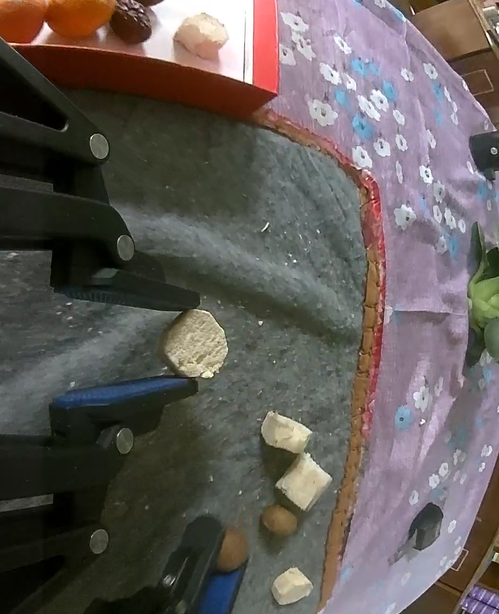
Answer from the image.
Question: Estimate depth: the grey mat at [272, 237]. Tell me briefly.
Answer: Looks like 17.5cm.

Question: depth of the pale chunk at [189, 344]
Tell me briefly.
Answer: Somewhere near 11.3cm.

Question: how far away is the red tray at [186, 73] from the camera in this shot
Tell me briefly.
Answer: Its depth is about 11.6cm.

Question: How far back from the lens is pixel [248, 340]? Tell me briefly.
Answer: Around 17.0cm.

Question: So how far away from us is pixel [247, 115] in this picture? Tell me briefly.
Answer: Estimated at 15.7cm.

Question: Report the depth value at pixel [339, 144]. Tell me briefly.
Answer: Pixel [339, 144] sits about 20.8cm away.

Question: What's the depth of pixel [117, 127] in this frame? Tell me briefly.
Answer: Somewhere near 12.8cm.

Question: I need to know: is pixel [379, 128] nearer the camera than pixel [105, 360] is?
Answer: No.

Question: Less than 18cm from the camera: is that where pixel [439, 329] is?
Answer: No.

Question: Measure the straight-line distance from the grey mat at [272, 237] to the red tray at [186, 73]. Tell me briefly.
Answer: approx 9.5cm

